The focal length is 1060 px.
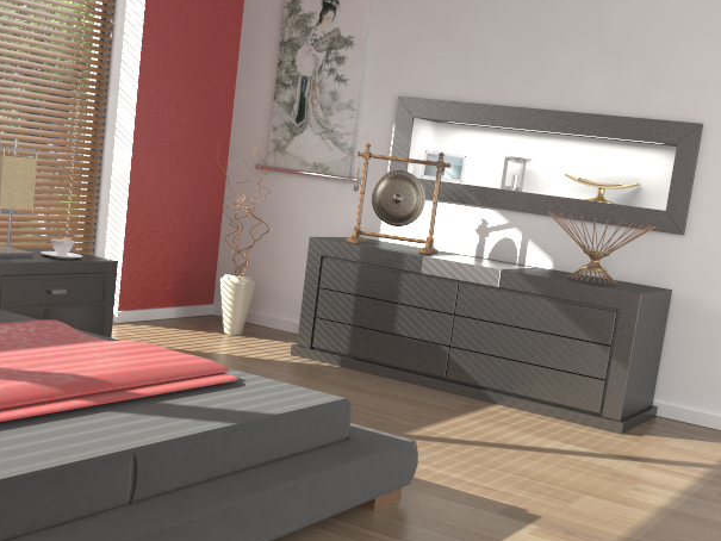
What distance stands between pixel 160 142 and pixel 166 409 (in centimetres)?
326

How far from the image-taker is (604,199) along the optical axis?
17.1 feet

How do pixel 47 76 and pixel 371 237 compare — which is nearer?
pixel 47 76

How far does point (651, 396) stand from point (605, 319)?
59 centimetres

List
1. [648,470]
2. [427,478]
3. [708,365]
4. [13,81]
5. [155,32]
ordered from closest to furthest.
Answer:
1. [427,478]
2. [648,470]
3. [708,365]
4. [13,81]
5. [155,32]

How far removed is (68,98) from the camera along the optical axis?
17.8 feet

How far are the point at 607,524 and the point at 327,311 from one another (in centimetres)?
233

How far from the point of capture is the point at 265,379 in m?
3.23

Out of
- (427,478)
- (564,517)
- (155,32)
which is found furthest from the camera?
(155,32)

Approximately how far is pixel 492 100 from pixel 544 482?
94.2 inches

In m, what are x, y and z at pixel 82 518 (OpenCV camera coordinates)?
(-0.58, 0.52, 2.21)

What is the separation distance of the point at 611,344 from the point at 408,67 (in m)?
1.96

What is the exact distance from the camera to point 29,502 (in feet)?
6.83

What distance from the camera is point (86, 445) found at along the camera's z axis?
232 centimetres

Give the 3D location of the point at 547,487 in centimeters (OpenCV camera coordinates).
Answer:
(63, 73, 352)

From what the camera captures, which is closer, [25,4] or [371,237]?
[25,4]

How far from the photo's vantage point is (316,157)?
19.4 feet

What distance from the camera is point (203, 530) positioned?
91.6 inches

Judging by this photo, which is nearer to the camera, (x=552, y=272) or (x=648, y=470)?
(x=648, y=470)

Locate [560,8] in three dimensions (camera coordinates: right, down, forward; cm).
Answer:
(97, -126, 519)

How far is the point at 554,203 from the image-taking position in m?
5.20

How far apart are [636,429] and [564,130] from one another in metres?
1.51

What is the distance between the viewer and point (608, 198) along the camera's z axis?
534 cm
